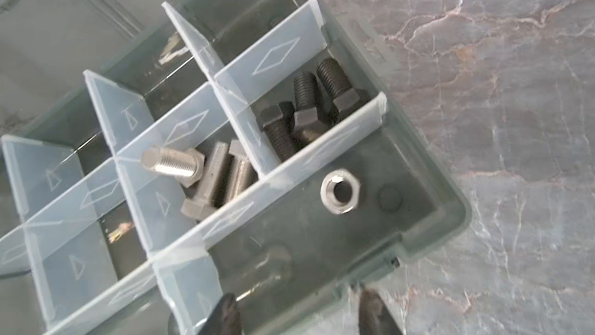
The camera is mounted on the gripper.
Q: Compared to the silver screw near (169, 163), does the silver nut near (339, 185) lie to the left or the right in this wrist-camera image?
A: right
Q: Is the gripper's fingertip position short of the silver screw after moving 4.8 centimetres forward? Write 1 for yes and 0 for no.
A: 1
